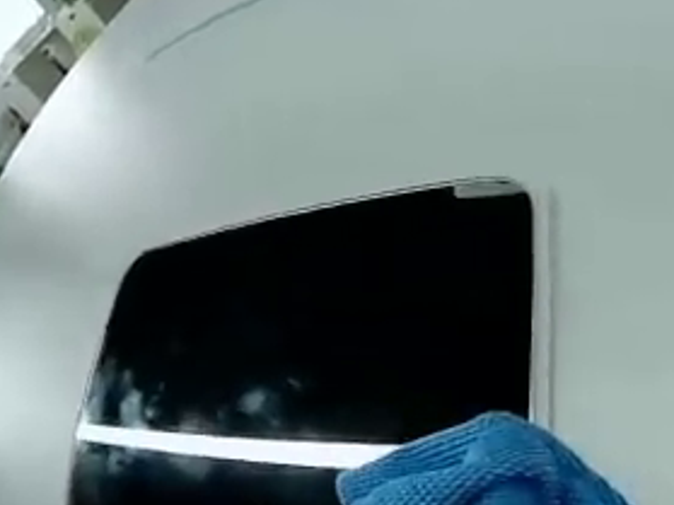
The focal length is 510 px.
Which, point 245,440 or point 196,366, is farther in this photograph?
point 196,366

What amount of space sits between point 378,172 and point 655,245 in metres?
0.123

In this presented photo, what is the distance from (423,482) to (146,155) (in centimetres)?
35.3

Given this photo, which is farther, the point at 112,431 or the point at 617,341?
the point at 112,431

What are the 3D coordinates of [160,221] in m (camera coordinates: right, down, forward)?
(-0.112, -0.022, 0.308)

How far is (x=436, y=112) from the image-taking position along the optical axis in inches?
9.12

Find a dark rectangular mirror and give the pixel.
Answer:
(317, 375)

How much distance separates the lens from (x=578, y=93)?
197 mm

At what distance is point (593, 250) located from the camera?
0.153m

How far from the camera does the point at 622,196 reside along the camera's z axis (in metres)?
0.159

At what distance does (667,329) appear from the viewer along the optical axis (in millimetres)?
127

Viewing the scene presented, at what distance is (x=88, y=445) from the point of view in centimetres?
23.1

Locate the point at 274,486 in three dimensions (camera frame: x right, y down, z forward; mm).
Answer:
(-25, 78, 161)

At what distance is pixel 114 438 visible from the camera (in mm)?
221

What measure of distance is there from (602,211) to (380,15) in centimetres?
23.0

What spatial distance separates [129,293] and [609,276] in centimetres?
24.4

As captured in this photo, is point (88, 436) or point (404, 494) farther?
point (88, 436)

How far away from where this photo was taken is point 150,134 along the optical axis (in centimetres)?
40.2
